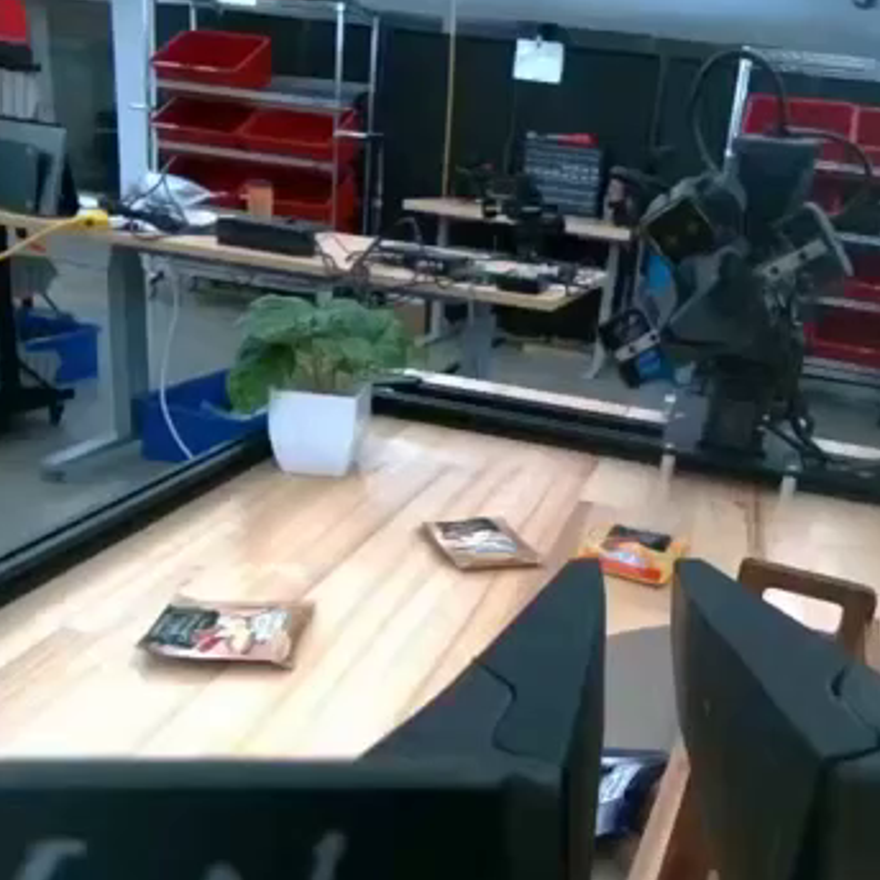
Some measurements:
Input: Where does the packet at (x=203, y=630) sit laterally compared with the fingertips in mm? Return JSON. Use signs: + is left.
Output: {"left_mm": 194}
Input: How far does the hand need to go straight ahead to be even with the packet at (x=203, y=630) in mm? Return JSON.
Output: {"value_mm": 266}
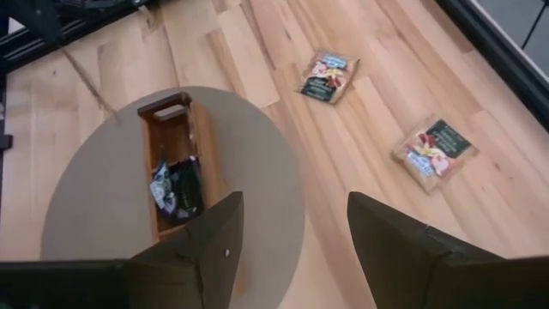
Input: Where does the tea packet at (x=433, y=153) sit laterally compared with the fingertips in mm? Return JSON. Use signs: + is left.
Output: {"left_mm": -172}
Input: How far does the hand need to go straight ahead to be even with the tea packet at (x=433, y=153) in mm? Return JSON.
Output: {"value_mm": 200}
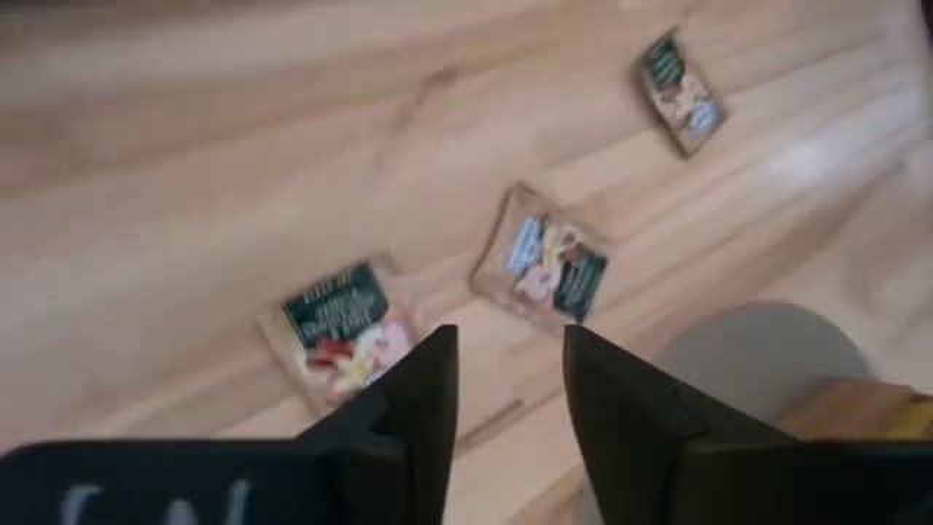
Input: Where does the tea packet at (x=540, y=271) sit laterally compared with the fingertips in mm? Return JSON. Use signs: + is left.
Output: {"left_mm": -28}
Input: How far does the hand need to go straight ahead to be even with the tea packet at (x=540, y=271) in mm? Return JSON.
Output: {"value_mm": 147}
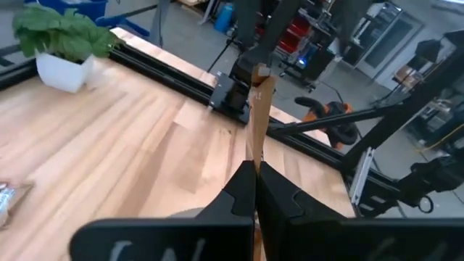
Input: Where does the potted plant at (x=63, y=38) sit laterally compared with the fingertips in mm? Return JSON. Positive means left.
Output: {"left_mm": 272}
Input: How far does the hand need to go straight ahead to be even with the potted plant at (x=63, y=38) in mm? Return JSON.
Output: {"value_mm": 285}
